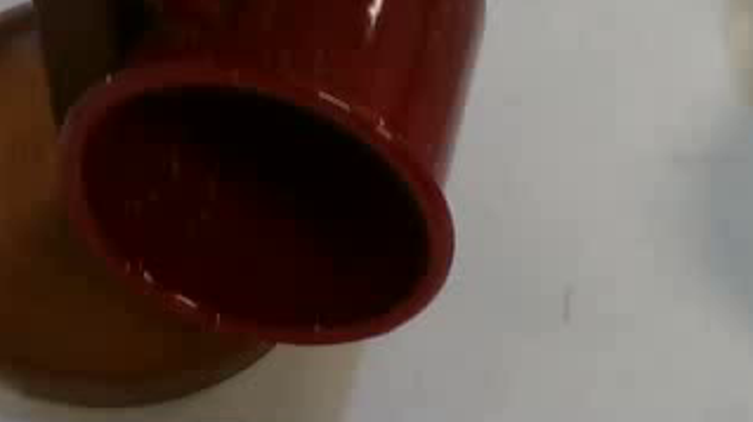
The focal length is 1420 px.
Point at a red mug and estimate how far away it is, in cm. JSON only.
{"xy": [256, 170], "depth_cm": 40.4}
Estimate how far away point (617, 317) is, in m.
0.430
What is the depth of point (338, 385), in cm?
41.7
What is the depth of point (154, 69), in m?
0.324
